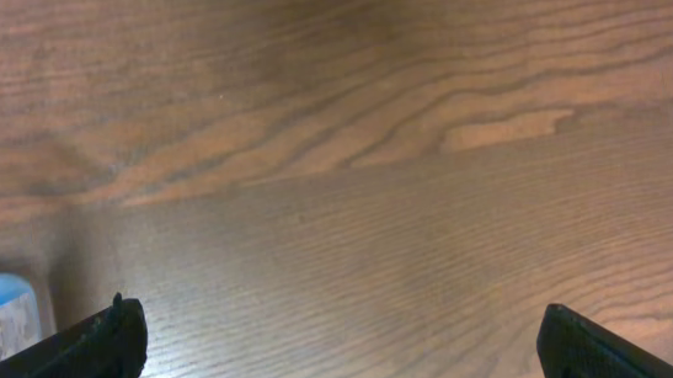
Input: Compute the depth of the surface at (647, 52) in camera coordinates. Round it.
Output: 34 centimeters.
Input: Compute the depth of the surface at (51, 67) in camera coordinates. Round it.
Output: 24 centimeters.
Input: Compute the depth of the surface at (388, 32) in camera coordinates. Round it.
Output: 29 centimeters.
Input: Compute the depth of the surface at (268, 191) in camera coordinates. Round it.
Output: 27 centimeters.
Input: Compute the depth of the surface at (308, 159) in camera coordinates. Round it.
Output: 28 centimeters.
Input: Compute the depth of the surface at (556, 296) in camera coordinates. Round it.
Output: 31 centimeters.
